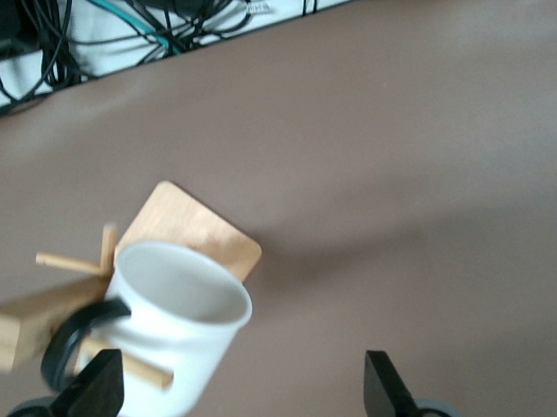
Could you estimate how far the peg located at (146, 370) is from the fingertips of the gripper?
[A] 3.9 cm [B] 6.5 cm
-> [B]
